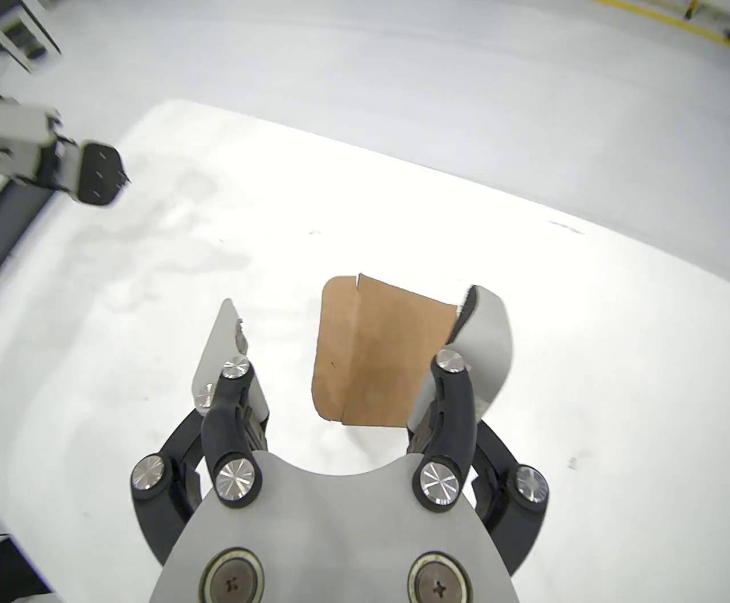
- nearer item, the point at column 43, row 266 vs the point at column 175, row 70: The point at column 43, row 266.
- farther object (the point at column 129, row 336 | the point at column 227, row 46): The point at column 227, row 46.
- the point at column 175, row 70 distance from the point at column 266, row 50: 571 millimetres.
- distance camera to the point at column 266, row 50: 1529 millimetres.
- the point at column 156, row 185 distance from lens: 382 millimetres.
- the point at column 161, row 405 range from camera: 280 millimetres.
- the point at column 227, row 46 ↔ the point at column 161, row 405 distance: 2178 millimetres.
